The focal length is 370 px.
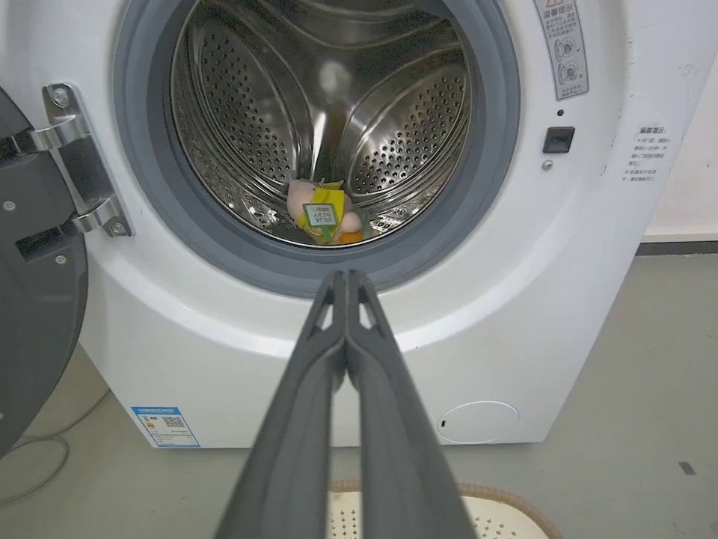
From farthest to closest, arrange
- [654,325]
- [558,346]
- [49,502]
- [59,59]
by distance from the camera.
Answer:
[654,325]
[49,502]
[558,346]
[59,59]

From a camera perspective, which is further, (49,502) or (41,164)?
(49,502)

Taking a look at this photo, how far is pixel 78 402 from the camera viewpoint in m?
0.682

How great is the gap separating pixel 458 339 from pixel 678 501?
433 millimetres

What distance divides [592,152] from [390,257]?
212 mm

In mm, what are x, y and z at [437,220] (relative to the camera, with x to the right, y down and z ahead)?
(81, -51, 382)

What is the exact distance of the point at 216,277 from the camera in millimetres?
398

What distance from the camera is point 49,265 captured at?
0.974 feet

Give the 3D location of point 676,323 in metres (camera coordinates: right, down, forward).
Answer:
(0.687, 0.117, 0.782)

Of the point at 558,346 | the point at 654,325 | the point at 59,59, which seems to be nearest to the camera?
the point at 59,59

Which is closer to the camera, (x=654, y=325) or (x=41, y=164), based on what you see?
(x=41, y=164)

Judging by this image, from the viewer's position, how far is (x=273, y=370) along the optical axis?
0.455 metres

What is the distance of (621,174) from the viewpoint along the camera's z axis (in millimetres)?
307

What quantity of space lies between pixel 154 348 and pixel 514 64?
470 mm

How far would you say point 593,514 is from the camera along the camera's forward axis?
1.649 feet

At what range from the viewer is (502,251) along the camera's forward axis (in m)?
0.376

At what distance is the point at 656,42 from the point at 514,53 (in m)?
0.097

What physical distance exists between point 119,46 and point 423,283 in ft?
1.129

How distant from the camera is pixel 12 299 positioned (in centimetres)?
28.6

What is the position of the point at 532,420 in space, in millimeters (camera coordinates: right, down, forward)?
(245, 215, 523)

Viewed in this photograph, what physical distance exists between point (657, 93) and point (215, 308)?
46.1cm

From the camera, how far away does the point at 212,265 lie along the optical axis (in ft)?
1.273

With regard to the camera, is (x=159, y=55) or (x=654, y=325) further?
(x=654, y=325)
